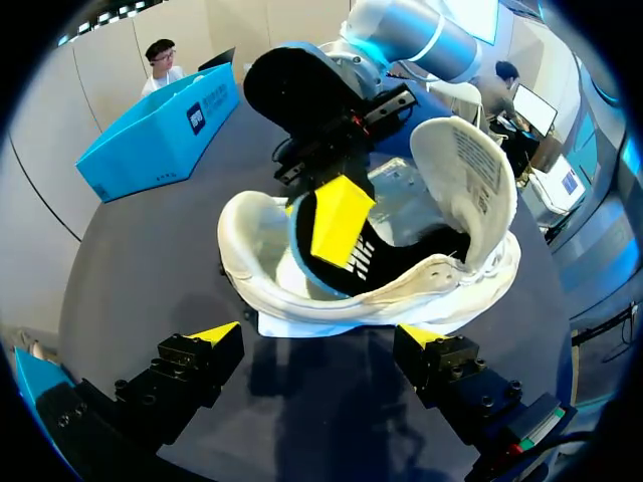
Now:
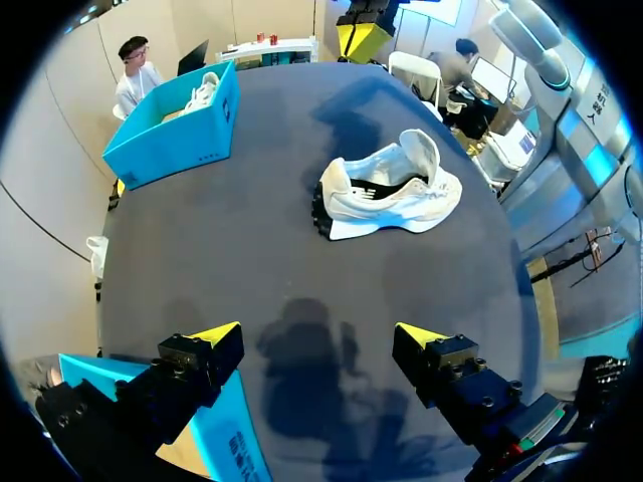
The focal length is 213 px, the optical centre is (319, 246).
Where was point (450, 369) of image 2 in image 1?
on the gripper
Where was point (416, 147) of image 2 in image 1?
[449, 168]
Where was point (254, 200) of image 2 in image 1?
[188, 243]
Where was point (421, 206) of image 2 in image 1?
[441, 303]
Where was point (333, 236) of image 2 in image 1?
[264, 331]
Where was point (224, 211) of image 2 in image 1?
[156, 252]
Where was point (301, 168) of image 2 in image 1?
hidden
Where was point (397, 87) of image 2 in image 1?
[432, 103]
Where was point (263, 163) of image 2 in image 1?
[219, 189]
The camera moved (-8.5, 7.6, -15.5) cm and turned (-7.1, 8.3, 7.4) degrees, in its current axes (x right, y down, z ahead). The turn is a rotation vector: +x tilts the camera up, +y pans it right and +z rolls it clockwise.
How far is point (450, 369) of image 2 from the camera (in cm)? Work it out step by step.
In image 1: it moves with the camera, so can't triangulate
Estimated depth: about 5.4 cm
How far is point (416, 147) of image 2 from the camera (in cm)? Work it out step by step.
In image 1: (449, 168)
Lens distortion: too large to triangulate
Estimated depth: about 25.5 cm
